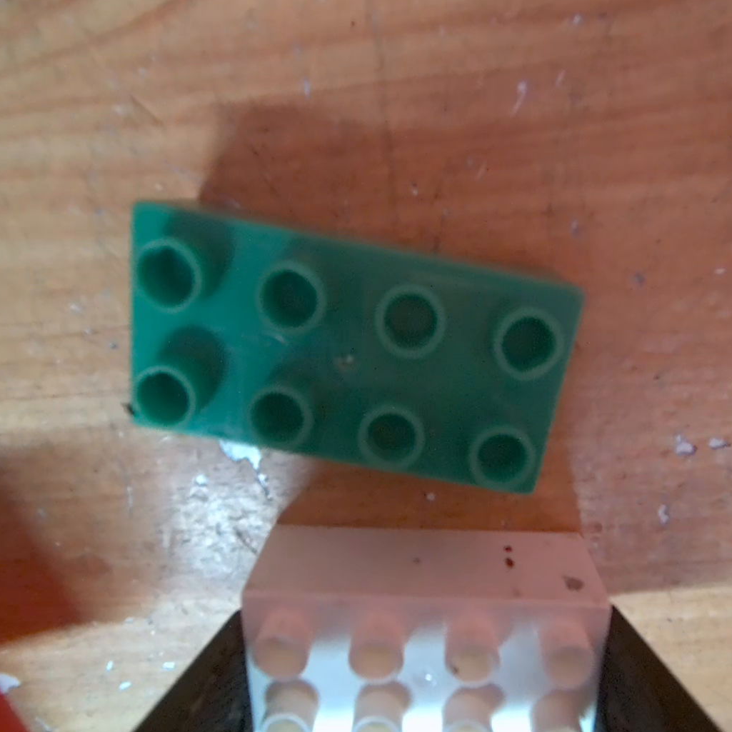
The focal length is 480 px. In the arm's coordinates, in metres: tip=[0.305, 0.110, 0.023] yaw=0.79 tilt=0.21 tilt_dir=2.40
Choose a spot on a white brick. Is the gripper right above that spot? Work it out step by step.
White brick: pixel (423, 572)
Spot straight below the gripper: (431, 634)
Gap right in the image ≈ -0.001 m
Gap up in the image ≈ 0.016 m
Image right, in the arm's axes = (cos(yaw), sin(yaw)) = (cos(0.79), sin(0.79)) = (0.704, 0.710)
Image up, in the arm's axes = (-sin(yaw), cos(yaw)) = (-0.710, 0.704)
Move = gap right × image right + gap up × image up = -0.001 × (0.704, 0.710) + 0.016 × (-0.710, 0.704) = (-0.012, 0.011) m
Goal = tip + move = (0.305, 0.110) + (-0.012, 0.011) = (0.293, 0.121) m
Length of the move = √((-0.012)² + 0.011²) = 0.016 m
Lined up (within 0.02 m)? 0.016 < 0.02, so yes
